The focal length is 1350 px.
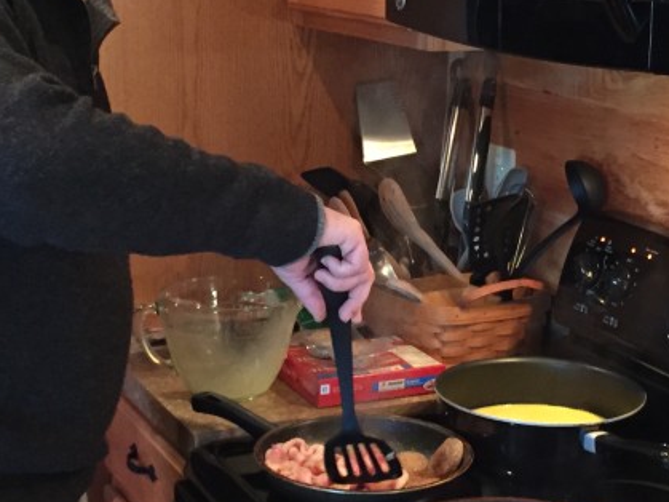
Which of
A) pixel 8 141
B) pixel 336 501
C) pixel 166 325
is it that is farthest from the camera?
pixel 166 325

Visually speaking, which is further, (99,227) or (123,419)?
(123,419)

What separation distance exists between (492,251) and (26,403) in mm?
840

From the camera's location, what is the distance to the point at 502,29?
1.50 meters

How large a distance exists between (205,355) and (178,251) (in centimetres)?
63

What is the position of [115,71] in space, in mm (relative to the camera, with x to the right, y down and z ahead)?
(-338, -279, 2122)

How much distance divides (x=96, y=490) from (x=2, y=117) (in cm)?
114

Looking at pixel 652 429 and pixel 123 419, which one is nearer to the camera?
pixel 652 429

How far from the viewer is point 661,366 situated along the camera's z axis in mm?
1695

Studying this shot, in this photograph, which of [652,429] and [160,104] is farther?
[160,104]

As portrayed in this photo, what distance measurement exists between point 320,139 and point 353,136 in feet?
0.20

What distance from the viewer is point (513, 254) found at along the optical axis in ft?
6.76

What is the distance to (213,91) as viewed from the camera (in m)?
2.21

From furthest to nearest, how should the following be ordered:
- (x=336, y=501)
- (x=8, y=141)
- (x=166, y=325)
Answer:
(x=166, y=325) → (x=336, y=501) → (x=8, y=141)

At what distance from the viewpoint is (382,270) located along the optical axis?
2037 millimetres

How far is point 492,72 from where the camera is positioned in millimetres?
2194

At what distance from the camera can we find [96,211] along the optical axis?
1205 mm

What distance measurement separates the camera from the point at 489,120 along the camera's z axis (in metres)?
2.18

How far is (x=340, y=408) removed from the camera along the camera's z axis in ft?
5.93

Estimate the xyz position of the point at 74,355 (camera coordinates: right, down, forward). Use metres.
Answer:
(-0.28, 0.11, 1.49)

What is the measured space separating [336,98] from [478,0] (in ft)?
2.54

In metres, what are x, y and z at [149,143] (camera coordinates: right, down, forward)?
(-0.17, -0.10, 1.23)

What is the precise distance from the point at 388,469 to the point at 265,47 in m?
0.90
